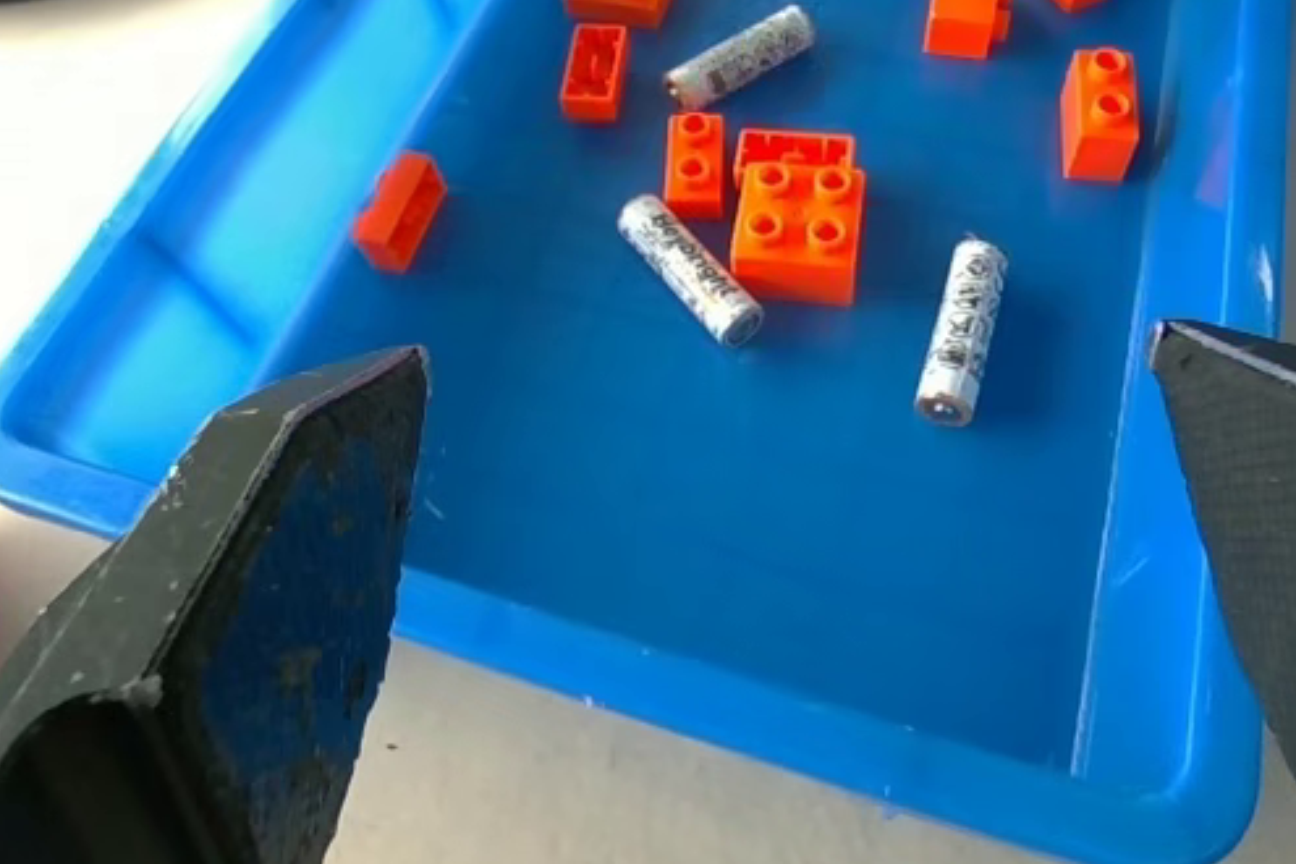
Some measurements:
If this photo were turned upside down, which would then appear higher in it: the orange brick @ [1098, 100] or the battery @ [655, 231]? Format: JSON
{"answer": "the battery"}
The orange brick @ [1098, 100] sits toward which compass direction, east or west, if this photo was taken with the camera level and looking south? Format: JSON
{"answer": "west"}
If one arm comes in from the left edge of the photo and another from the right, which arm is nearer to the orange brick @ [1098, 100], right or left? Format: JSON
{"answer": "right"}
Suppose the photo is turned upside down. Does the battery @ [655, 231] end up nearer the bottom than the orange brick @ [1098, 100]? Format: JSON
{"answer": "no"}
